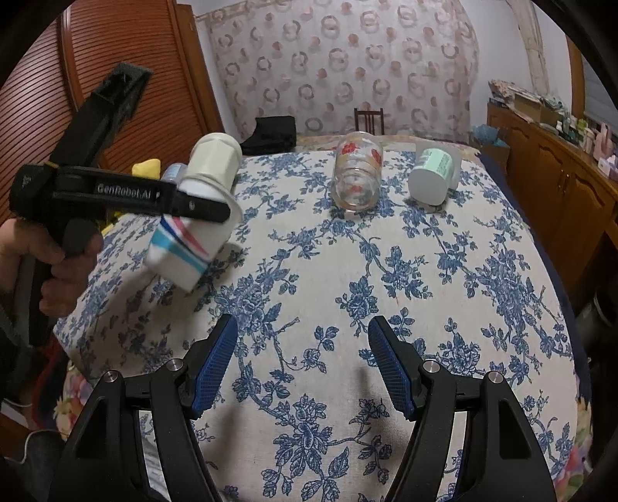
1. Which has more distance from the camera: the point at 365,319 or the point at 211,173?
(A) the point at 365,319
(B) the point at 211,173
(B)
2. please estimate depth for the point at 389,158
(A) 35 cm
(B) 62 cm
(A)
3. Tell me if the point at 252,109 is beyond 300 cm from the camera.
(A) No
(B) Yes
(A)
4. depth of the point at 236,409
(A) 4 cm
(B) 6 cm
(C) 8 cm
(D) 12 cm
(D)
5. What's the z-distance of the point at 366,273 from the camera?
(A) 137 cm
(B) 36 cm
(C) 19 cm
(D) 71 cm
(C)
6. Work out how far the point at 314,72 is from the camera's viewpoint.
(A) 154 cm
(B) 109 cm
(A)
